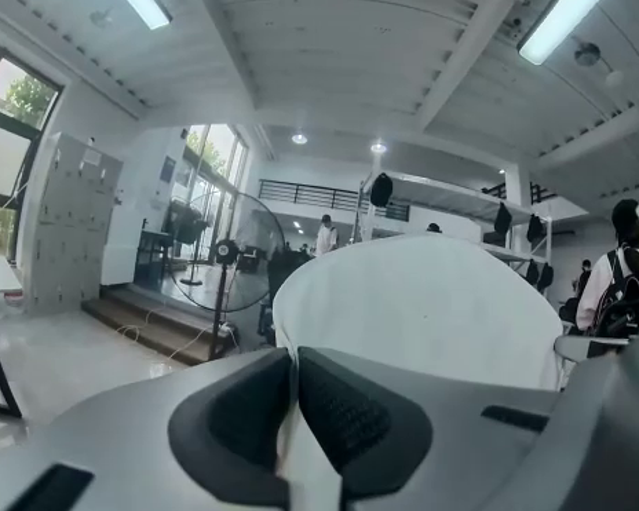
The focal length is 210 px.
Guess how far the spot at (146, 98) is from the lens. Round it. Write numbers in words.
Answer: one hundred ninety centimetres
camera to the spot at (119, 170) distance pls
Round it. Write numbers in words.
Answer: one hundred eighty centimetres
camera to the spot at (468, 134) distance pls
Round it. Write numbers in words.
Answer: two hundred fifteen centimetres
How far back is the spot at (395, 102) relative to the spot at (456, 91), as seen by the camera? Round it. Write numbers in words.
Answer: forty centimetres
From the camera's viewpoint, is the spot at (116, 307) closer in than the spot at (135, 274)? Yes or no?
Answer: yes
Distance between the spot at (116, 307) and the spot at (146, 98) please
Round it. Write numbers in words.
Answer: two hundred ninety-eight centimetres
The spot at (468, 134) to the spot at (135, 274), how far? Round it. Write numbers in words.
Answer: five hundred twenty-eight centimetres
